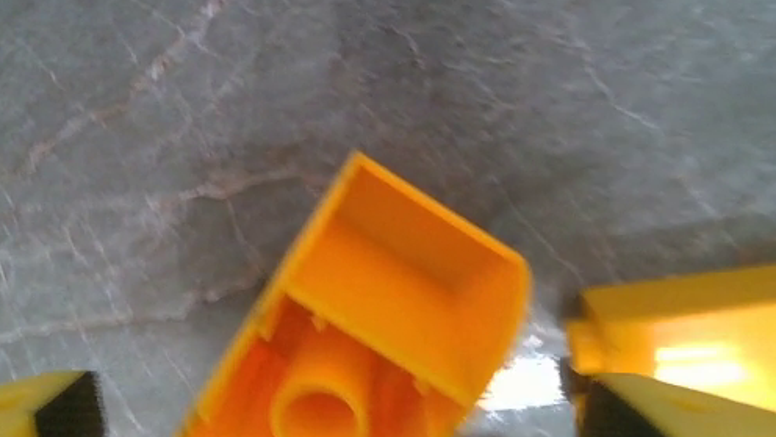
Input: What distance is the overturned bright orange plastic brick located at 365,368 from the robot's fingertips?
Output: 0.7 centimeters
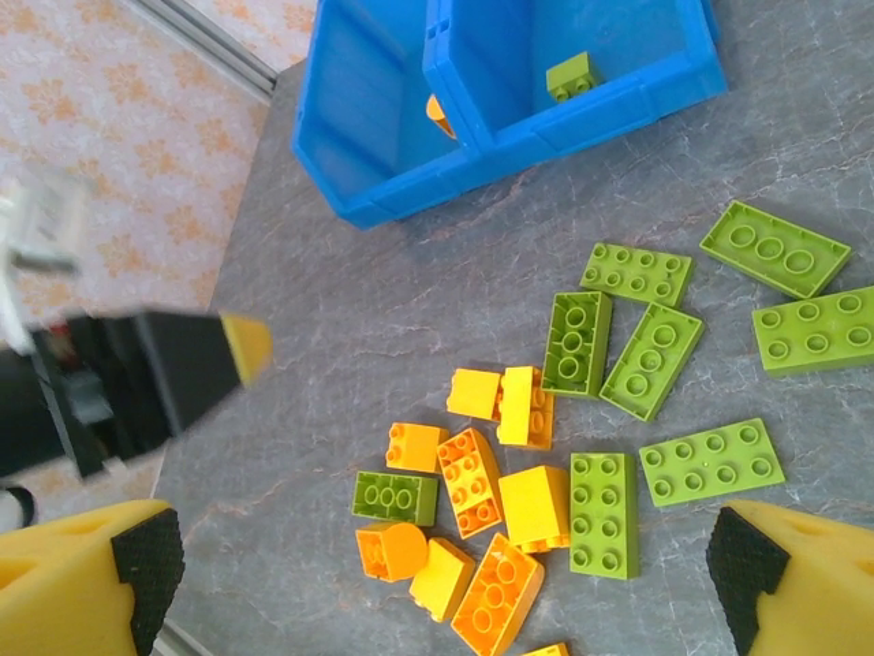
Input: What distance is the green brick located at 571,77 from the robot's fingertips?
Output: 36.3 centimeters
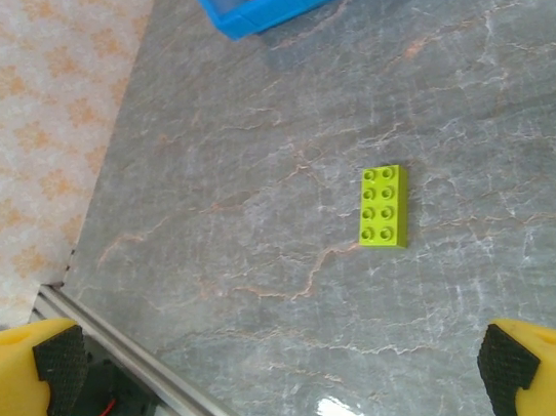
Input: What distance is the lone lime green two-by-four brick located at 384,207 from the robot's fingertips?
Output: 23.4 centimeters
